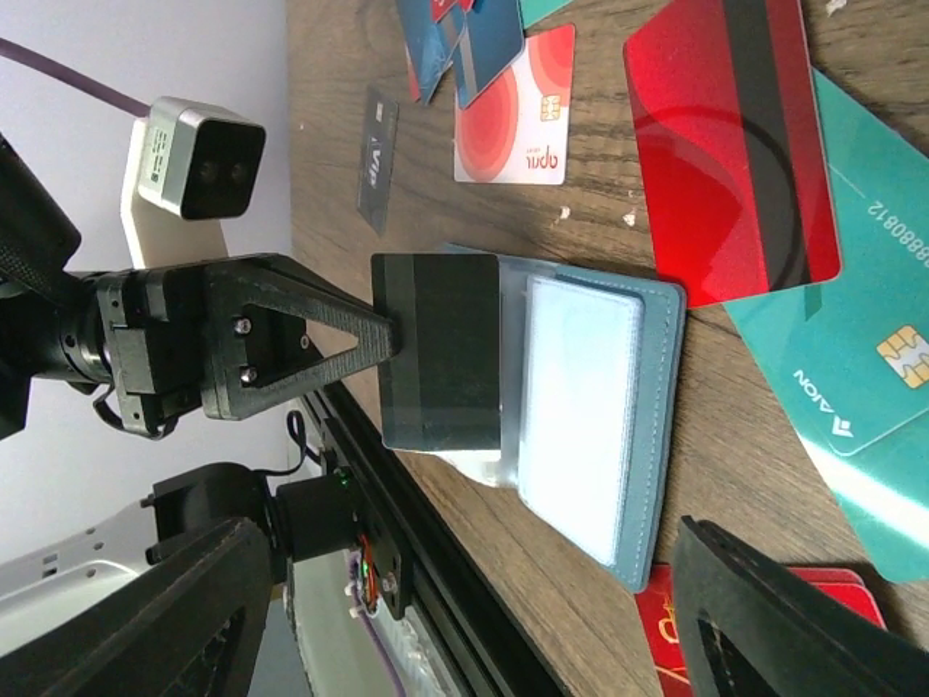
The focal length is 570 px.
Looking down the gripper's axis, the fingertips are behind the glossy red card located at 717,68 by 4 in.
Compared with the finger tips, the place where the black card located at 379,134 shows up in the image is higher.
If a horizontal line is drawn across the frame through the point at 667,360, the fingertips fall below it.
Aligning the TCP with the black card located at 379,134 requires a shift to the left.
